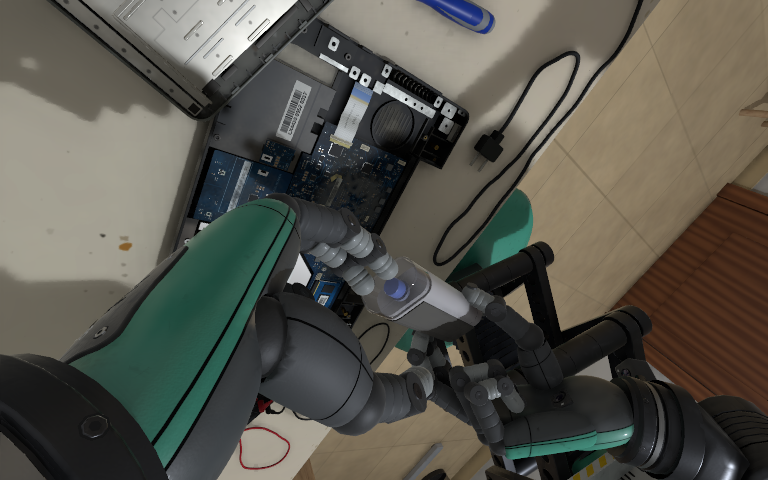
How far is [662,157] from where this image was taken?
1.513m

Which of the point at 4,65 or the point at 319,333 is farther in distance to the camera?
the point at 4,65

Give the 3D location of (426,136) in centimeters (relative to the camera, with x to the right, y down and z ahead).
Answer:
(4.8, -11.6, 39.8)

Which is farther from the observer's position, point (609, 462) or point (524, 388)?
point (609, 462)

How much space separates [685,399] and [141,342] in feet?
1.032

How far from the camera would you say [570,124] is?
45.78 inches

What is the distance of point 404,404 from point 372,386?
0.025m

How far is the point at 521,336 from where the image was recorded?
28.0 centimetres

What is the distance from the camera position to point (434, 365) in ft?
1.015

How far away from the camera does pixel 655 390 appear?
0.818ft

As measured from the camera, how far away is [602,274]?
1.872 metres

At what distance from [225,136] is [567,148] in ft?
3.976

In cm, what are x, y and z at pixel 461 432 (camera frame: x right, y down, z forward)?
(48.0, 119.3, 220.6)

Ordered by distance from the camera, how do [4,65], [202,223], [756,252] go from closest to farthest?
[4,65] → [202,223] → [756,252]

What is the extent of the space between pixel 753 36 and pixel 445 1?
1759 mm

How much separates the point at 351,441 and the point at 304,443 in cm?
116.1

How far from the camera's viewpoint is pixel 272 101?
0.308m

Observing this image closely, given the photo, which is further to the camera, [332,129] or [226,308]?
[332,129]

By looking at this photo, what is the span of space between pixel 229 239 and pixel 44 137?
0.278 metres

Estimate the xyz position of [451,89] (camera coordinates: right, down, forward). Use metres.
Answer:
(0.075, -0.167, 0.394)

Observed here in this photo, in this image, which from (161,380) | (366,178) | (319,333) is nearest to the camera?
(161,380)

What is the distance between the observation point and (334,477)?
1.784 meters

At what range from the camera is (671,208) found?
71.20 inches
